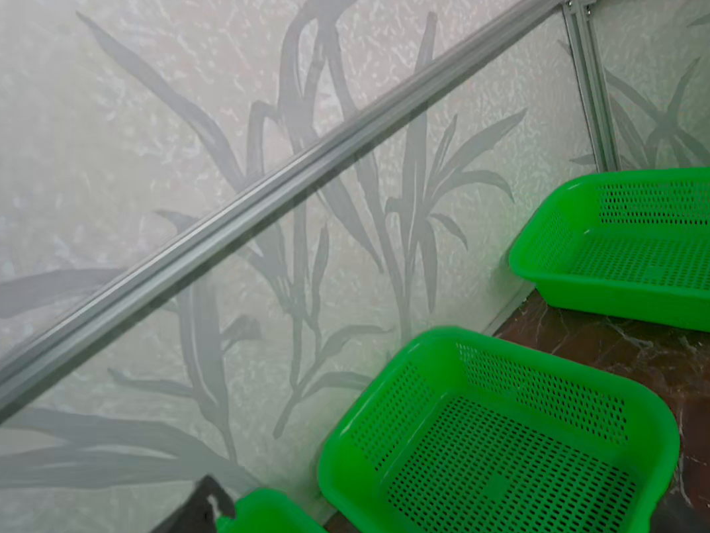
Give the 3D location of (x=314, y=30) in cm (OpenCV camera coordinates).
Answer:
(-4.2, -26.0, 54.2)

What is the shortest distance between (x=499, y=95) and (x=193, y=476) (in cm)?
65.7

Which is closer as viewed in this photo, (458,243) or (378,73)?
(378,73)

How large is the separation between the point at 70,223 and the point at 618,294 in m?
0.625

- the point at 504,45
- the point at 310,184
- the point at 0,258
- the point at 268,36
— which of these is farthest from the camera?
the point at 504,45

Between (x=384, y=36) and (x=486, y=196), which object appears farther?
(x=486, y=196)

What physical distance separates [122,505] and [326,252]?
0.346 metres

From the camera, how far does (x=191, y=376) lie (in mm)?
554

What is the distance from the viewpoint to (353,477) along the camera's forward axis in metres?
0.584

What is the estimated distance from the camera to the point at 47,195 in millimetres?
464

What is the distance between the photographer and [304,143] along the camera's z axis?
1.850ft

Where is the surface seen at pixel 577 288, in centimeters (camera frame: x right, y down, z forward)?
(32.1, 2.9, 59.2)

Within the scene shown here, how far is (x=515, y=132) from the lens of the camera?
72.1 centimetres

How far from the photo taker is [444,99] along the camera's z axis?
2.108 ft

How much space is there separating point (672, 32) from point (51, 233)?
835 millimetres

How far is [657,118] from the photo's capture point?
0.703 metres

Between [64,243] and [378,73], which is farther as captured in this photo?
[378,73]

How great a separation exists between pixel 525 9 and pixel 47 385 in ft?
2.422

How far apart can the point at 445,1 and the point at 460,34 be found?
46 millimetres

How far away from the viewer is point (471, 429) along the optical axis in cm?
59.6

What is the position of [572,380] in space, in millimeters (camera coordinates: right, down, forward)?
(249, 122, 473)

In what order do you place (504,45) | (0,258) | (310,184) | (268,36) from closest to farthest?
(0,258) → (268,36) → (310,184) → (504,45)

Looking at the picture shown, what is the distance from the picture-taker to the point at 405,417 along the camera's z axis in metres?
0.638
